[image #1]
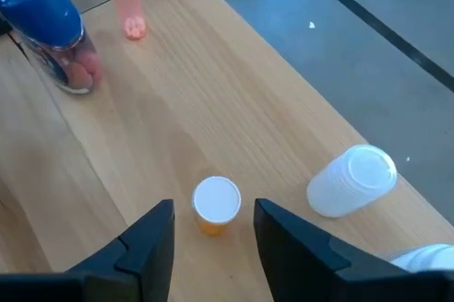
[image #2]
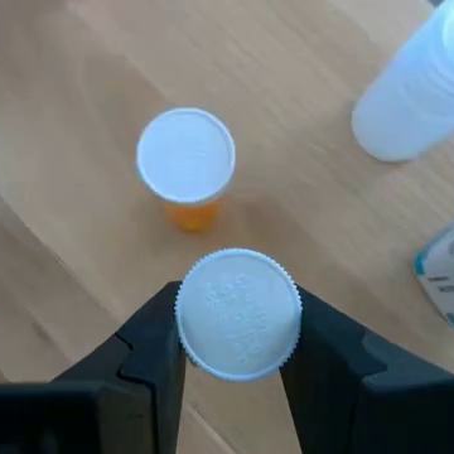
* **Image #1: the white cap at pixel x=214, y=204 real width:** 1in.
